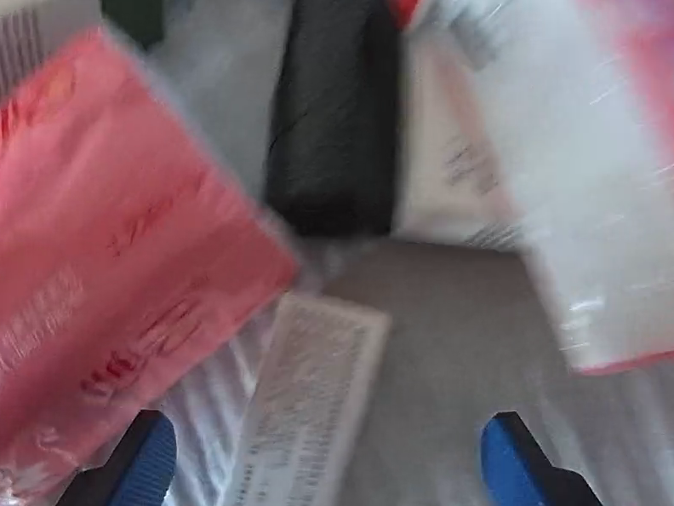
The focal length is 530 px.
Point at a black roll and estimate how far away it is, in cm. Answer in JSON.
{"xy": [328, 62], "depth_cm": 13.4}
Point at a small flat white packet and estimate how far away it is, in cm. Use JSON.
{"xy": [305, 447], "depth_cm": 12.5}
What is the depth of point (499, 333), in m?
0.13
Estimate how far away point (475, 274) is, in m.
0.14
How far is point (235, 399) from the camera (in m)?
0.14
